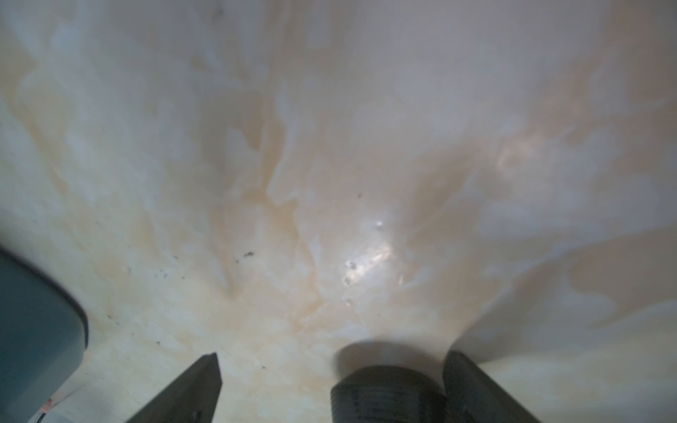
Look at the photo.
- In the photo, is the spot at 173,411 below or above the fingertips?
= Below
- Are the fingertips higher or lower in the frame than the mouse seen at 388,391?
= Higher
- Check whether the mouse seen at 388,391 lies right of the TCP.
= Yes
